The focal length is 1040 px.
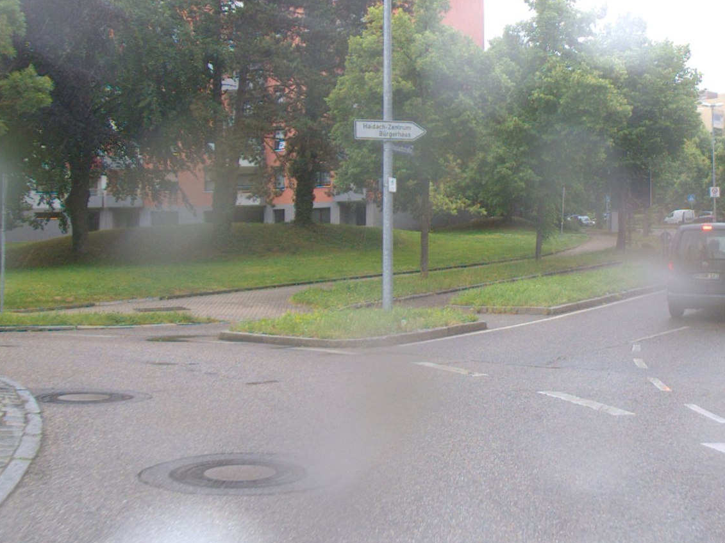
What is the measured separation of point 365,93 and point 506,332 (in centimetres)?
1714

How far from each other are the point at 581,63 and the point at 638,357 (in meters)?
26.2

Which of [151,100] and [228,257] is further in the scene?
[228,257]

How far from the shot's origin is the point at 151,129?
3899 cm

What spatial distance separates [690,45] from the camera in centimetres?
4920

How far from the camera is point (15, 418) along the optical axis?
8.30 m

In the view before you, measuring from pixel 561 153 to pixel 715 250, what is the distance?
2015cm

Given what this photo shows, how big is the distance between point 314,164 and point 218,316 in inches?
949

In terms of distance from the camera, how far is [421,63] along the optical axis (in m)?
29.2

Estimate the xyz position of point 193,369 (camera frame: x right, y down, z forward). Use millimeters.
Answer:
(-1961, 1079, 12327)

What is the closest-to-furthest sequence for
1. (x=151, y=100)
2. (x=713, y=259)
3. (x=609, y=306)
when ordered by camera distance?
(x=713, y=259)
(x=609, y=306)
(x=151, y=100)

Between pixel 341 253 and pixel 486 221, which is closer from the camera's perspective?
pixel 341 253

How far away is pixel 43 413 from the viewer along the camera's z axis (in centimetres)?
875

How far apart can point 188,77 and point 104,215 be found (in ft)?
130

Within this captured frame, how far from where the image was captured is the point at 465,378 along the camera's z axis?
38.7 ft

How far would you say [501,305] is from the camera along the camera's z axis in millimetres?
22606

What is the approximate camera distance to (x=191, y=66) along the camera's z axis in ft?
132

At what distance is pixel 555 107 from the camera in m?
37.6

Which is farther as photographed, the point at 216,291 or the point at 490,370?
the point at 216,291

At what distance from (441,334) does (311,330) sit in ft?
7.11

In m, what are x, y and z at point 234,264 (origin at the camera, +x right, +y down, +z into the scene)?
(-4.77, -0.27, 39.42)

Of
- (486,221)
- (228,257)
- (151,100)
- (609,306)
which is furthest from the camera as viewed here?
(486,221)

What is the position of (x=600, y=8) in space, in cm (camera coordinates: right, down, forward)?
(929, -982, 3951)
